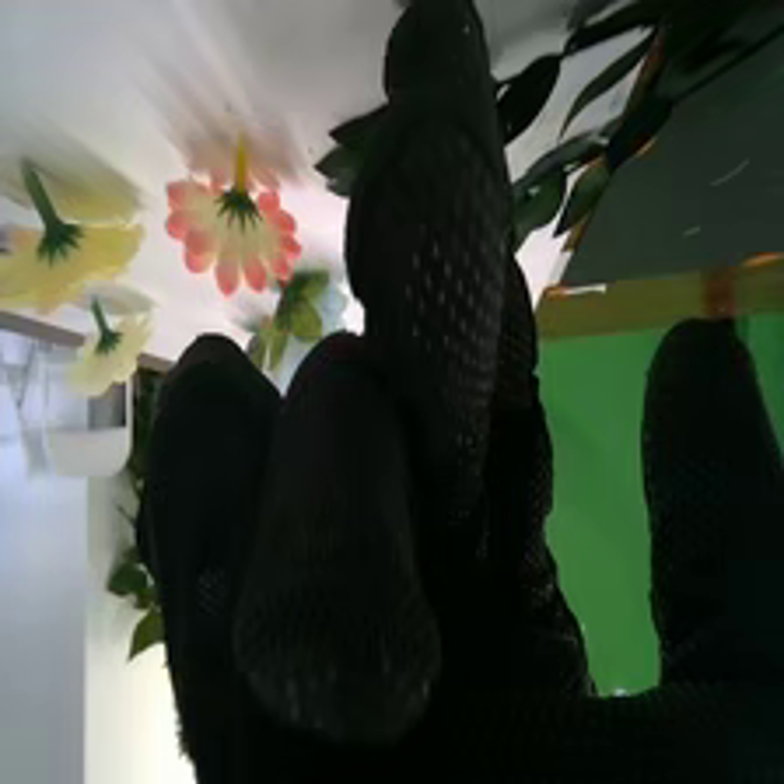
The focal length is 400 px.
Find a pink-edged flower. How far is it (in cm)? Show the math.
Pixel: (239, 236)
Endpoints: (186, 256), (277, 203)
Size in the image = sqrt((277 - 186)^2 + (256 - 203)^2) = 105 px
Physical size ≈ 3.0 cm
Depth = focal length * physical size / size in the image = 400 * 3.0 / 105 = 11.4 cm
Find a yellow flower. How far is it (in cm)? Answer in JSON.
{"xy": [106, 358], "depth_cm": 20.8}
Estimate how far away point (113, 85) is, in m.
0.096
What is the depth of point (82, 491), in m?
2.427
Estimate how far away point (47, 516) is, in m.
2.426
